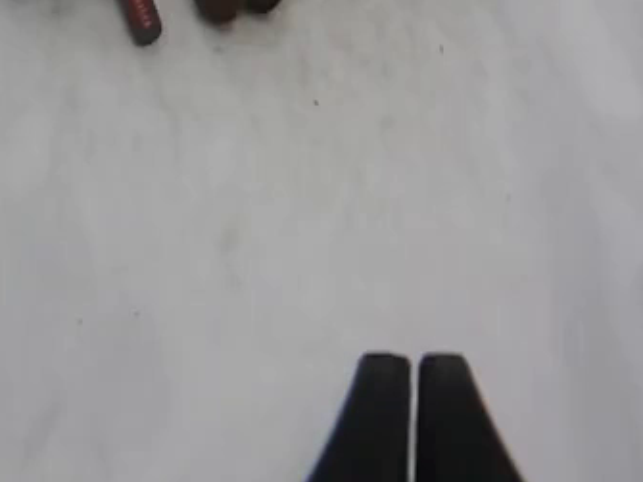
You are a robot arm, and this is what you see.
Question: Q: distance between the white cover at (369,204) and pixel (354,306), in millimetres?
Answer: 35

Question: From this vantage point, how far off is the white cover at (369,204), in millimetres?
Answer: 272

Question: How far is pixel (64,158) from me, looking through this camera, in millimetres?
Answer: 228

